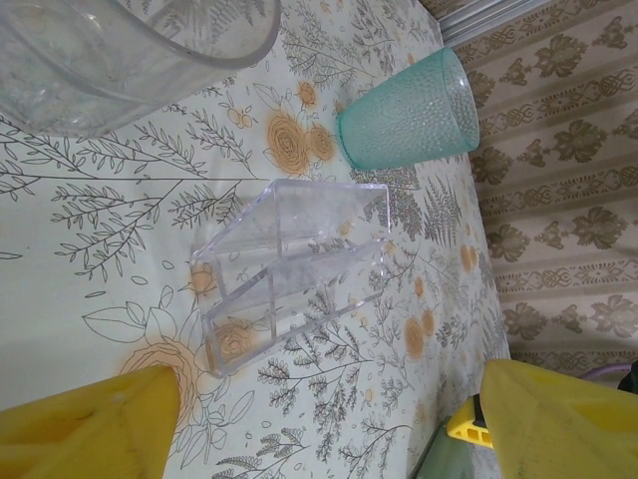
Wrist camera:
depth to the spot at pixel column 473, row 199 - 630 millimeters
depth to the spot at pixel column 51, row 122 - 137 millimeters
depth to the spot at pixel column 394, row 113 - 282 millimeters
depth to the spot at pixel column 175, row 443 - 168 millimeters
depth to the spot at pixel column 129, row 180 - 173 millimeters
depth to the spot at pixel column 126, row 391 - 77 millimeters
